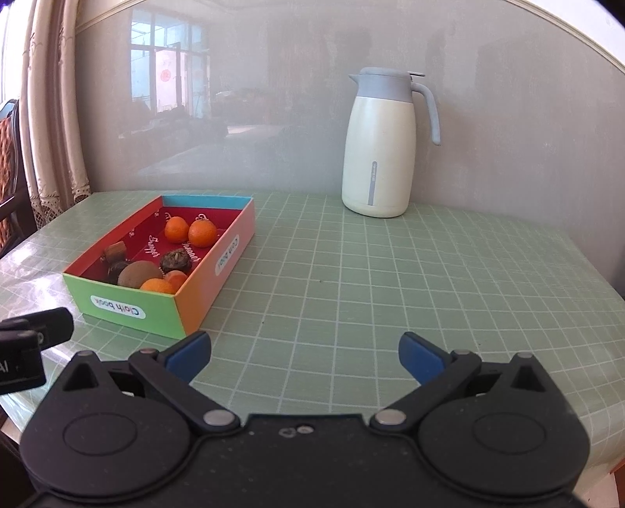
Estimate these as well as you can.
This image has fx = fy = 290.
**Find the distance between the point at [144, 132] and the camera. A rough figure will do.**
584mm

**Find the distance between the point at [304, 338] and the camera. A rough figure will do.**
261mm

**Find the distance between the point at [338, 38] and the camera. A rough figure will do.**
437mm

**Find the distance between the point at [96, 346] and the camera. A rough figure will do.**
225mm

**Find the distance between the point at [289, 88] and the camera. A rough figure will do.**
507mm

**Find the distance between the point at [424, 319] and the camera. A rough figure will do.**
284mm

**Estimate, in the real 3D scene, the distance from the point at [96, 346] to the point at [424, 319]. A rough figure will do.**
336mm

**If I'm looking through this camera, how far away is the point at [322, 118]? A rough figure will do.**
532mm

